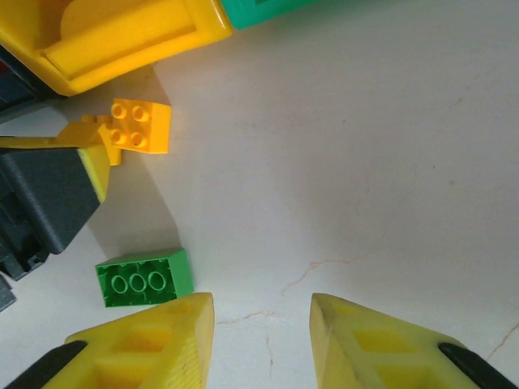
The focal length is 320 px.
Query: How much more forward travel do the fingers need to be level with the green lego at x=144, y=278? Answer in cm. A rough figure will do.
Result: 9 cm from the fingertips.
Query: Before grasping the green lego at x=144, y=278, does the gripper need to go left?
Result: Yes
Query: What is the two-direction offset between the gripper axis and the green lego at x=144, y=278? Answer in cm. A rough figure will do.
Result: It's 8 cm left and 7 cm down in the gripper's frame.
